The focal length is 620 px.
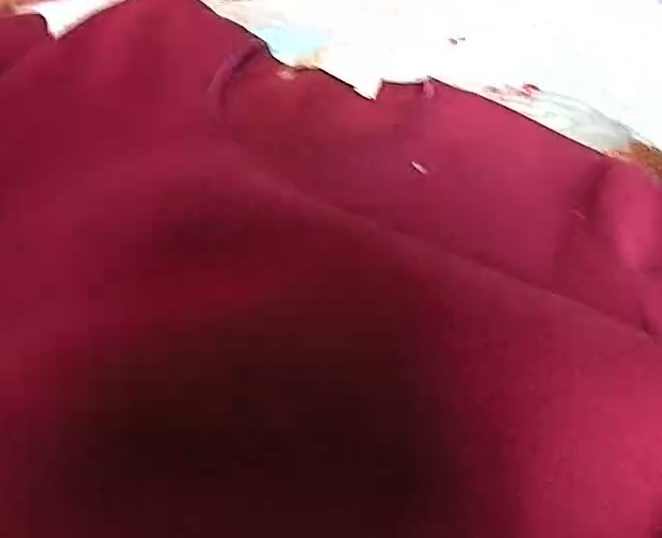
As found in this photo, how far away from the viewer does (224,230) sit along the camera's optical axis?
6.97 inches

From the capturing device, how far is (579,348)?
14.1 cm

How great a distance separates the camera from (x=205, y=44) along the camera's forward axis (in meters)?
0.294

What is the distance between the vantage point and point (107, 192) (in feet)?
0.636

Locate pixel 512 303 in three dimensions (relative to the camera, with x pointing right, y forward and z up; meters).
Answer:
(0.045, 0.150, -0.006)

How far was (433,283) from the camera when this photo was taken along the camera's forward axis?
15.5cm

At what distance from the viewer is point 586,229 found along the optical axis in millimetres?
217

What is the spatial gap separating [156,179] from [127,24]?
0.437ft

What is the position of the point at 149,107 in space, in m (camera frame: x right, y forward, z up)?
(-0.070, 0.245, 0.070)

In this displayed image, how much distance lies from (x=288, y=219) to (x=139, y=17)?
0.589 ft

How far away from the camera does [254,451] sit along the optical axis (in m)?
0.129

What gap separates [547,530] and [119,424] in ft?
0.320

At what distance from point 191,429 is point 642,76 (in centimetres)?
42.2

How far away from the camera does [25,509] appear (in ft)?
0.381

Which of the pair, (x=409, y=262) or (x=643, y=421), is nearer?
(x=643, y=421)

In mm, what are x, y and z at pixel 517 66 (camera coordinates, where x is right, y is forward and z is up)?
(117, 363, 132)

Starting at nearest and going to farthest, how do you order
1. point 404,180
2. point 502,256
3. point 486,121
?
point 502,256 → point 404,180 → point 486,121

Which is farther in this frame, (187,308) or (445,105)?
(445,105)

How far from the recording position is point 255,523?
11.9 centimetres

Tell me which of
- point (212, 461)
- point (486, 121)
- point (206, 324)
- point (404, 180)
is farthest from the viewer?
point (486, 121)

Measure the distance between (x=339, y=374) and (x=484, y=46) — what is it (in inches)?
12.70

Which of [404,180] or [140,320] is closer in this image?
[140,320]

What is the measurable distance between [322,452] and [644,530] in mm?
76
